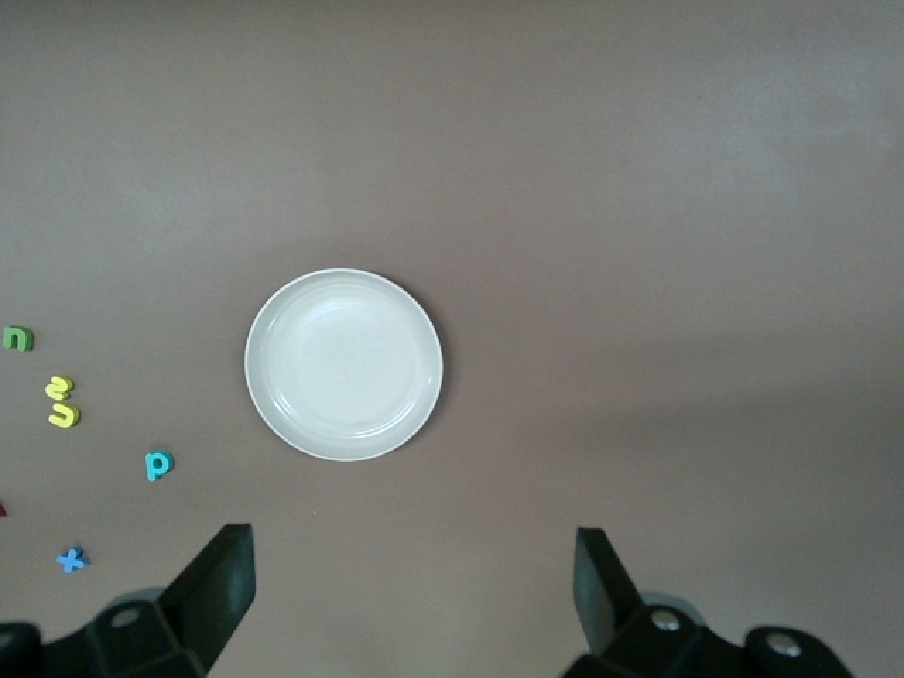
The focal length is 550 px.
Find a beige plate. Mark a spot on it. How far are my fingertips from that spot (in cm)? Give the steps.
Where the fingertips would meet: pixel (419, 540), depth ≈ 16.4 cm
Beige plate: pixel (345, 366), depth ≈ 56.8 cm
Ahead = object depth - fingertip depth = 56.8 - 16.4 = 40.4 cm
Right of the fingertips ≈ -10.4 cm
Down from the fingertips ≈ -3.3 cm
Distance = sqrt(ahead^2 + right^2 + down^2) = sqrt(40.4^2 + (-10.4)^2 + (-3.3)^2) = 41.8 cm
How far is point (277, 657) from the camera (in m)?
0.63
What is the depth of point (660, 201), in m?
0.55
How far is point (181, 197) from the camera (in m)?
0.55
